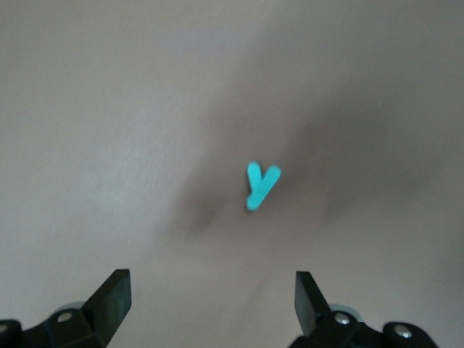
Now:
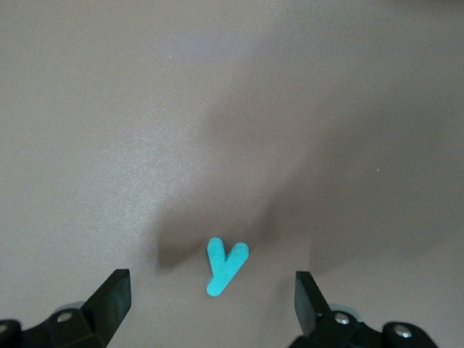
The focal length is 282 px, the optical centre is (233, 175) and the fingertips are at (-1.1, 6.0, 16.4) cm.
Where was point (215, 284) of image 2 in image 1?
[254, 199]
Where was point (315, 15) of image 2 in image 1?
out of view
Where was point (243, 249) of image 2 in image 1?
[276, 169]
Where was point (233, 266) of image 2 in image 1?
[268, 183]
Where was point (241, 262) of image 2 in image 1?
[275, 179]
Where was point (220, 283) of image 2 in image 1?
[257, 198]
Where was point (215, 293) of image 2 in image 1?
[254, 207]
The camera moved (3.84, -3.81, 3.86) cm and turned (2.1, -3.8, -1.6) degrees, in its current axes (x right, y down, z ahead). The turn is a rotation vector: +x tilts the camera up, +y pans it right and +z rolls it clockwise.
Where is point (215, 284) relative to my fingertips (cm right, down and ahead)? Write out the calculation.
Match in image 1: (254, 199)
Lens distortion: small
With the camera's turn undone = (254, 199) rotated by (-2.1, 3.8, 1.6) degrees = (272, 211)
Disparity in y = 211 − 284 = -73 px
Pixels from centre = 211 − 175 = 36 px
Depth = (focal length × move down − pixels from centre × move ahead) ÷ disparity = (282 × (-3.81) − 36 × 3.86) ÷ (-73) = (-1074.42 − 138.96) ÷ (-73) = -1213.38 ÷ (-73) = 16.6 cm
Right of the camera = (x − centre x) × depth ÷ focal length = (215 − 233) × 16.6 ÷ 282 = -1.1 cm
Down from the camera = (y − centre y) × depth ÷ focal length = (284 − 175) × 16.6 ÷ 282 = 6.4 cm
Offset = (right, down, depth) − fingertips = (-1.1, 6.4, 16.6) − (-1.1, 6.0, 16.4) = (0.0, 0.4, 0.2) cm
Between the fingers? yes
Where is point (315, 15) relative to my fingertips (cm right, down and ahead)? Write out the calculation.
Match in image 1: out of view, so can't triangulate
Estimated depth ≈ 14.7 cm
Right of the camera = (x − centre x) × depth ÷ focal length = (315 − 233) × 14.7 ÷ 282 = 4.3 cm
Down from the camera = (y − centre y) × depth ÷ focal length = (15 − 175) × 14.7 ÷ 282 = -8.3 cm
Offset = (right, down, depth) − fingertips = (4.3, -8.3, 14.7) − (-1.1, 6.0, 16.4) = (5.4, -14.3, -1.7) cm
Between the fingers? no
